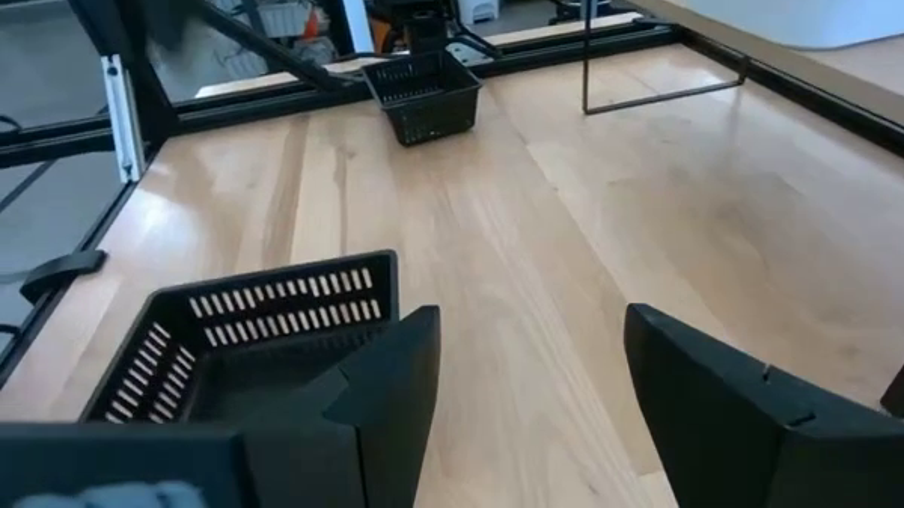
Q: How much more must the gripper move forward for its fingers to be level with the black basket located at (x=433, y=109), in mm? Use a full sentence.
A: The remaining forward travel before the fingers are even with the black basket located at (x=433, y=109) is 425 millimetres.
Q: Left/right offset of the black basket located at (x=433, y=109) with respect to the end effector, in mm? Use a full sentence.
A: Taken left-right from the claw, the black basket located at (x=433, y=109) is located 64 millimetres left.
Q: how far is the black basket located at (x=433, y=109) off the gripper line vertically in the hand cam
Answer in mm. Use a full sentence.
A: According to the wrist camera, the black basket located at (x=433, y=109) sits relative to the claw's center line at 4 millimetres up.
